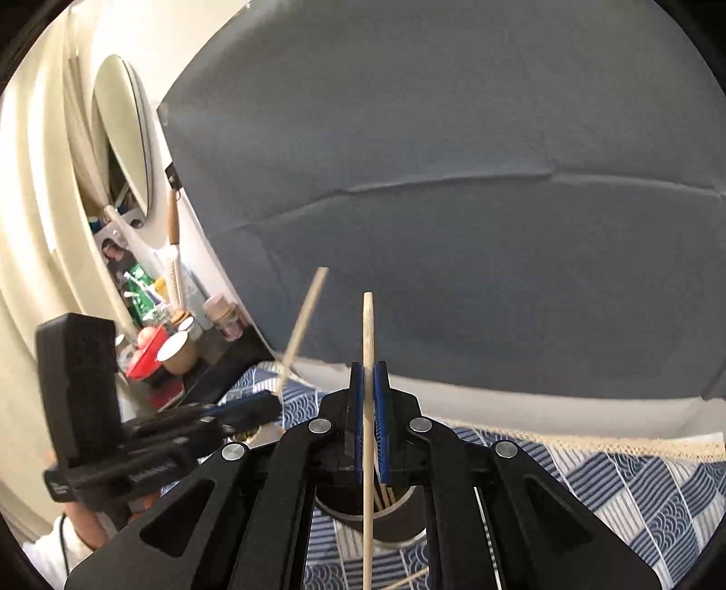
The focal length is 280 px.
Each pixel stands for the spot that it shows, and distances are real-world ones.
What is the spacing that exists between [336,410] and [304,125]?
11.47 inches

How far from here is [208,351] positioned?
0.60 m

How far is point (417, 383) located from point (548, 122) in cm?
41.2

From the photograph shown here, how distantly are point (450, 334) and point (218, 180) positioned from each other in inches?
16.65

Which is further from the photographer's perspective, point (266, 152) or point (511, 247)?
point (266, 152)

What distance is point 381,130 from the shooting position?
22.9 centimetres

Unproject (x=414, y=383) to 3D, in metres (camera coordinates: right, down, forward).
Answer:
(0.089, 0.138, 0.453)

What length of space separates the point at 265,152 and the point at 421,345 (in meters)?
0.34

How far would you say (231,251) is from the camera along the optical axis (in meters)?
0.48

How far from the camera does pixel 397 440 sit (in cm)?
7.6

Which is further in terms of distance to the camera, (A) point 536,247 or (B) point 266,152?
(B) point 266,152

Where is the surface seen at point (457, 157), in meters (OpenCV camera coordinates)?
(0.083, -0.127, 0.213)

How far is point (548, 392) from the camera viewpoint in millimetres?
323

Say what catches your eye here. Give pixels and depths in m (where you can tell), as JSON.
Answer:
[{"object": "dark cylindrical utensil holder", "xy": [399, 518], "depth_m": 0.175}, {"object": "blue-and-white patterned tablecloth", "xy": [635, 490]}]

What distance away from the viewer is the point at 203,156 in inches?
14.33

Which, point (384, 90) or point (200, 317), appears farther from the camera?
point (200, 317)

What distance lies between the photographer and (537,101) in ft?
0.48

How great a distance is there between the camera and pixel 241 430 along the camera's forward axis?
0.14 m
